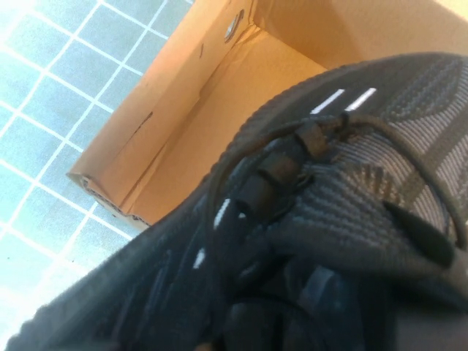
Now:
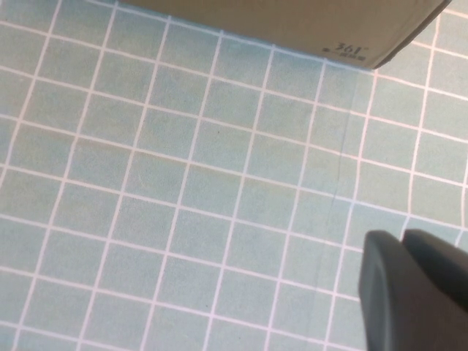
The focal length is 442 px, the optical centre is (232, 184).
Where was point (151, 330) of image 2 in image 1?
out of view
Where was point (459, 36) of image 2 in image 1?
out of view
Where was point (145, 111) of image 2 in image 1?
out of view
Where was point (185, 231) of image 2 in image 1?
out of view
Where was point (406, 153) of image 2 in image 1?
out of view
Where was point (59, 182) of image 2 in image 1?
out of view
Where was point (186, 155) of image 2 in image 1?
out of view
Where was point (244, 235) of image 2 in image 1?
out of view
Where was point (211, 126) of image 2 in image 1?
out of view
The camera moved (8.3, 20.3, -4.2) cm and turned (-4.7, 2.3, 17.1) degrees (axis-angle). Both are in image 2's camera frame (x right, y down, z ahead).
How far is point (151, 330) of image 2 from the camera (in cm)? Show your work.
Same point in image 1: out of view, so can't triangulate
Depth ≈ 35.9 cm
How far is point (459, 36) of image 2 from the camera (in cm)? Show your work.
Same point in image 1: out of view, so can't triangulate
Depth ≈ 42.2 cm
